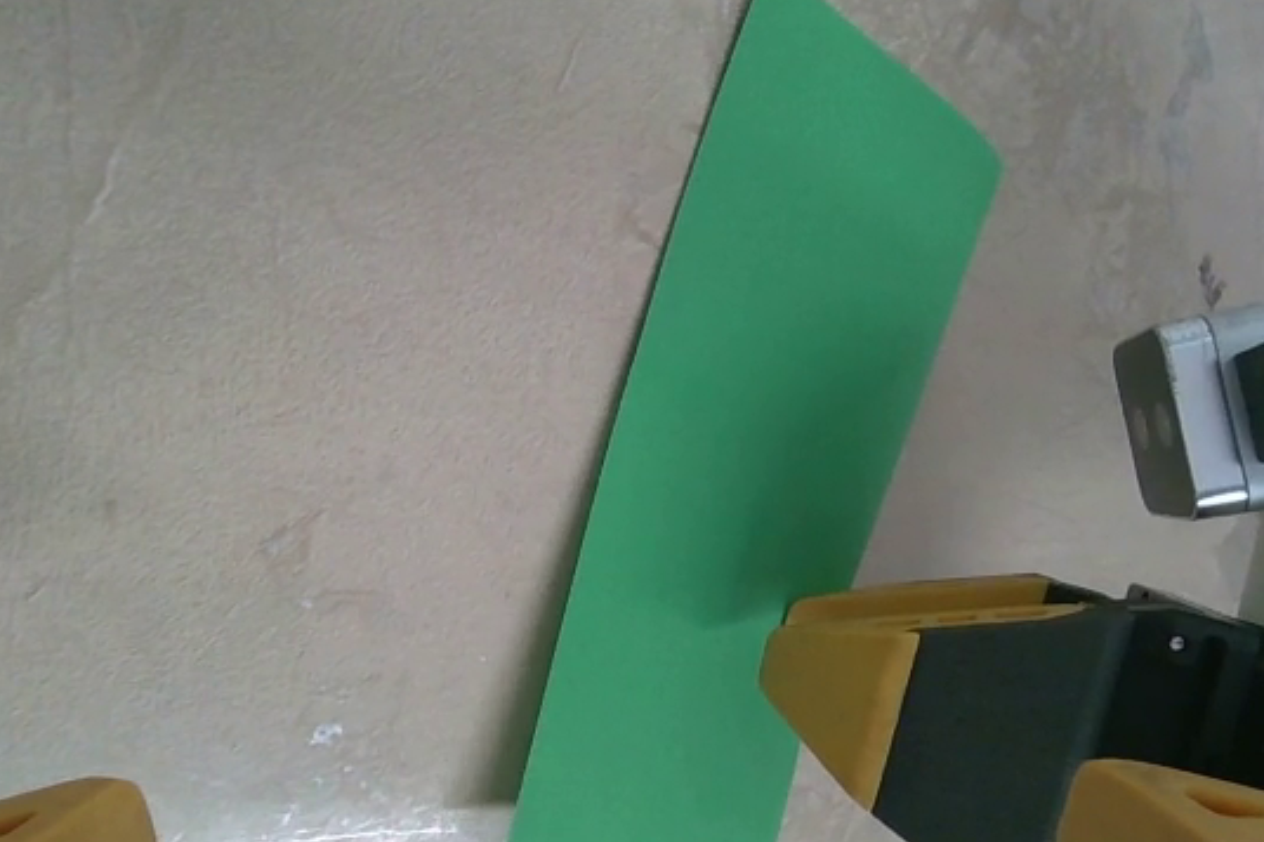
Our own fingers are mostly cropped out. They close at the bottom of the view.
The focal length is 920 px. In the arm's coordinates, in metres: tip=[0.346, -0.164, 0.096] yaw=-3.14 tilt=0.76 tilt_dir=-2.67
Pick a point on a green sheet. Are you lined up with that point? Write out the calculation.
Green sheet: pixel (838, 196)
Where the gripper would land if lowered straight down: (293, 626)
Gap right in the image ≈ 0.138 m
Gap up in the image ≈ 0.084 m
Image right, in the arm's axes = (cos(yaw), sin(yaw)) = (cos(-3.14), sin(-3.14)) = (-1.000, -0.002)
Image up, in the arm's axes = (-sin(yaw), cos(yaw)) = (0.002, -1.000)
Move = gap right · image right + gap up · image up = 0.138 · (-1.000, -0.002) + 0.084 · (0.002, -1.000) = (-0.138, -0.084) m
Target = tip + move = (0.346, -0.164) + (-0.138, -0.084) = (0.208, -0.248) m
Length of the move = √((-0.138)² + (-0.084)²) = 0.162 m
Lined up (within 0.02 m)? 0.162 ≥ 0.02, so no
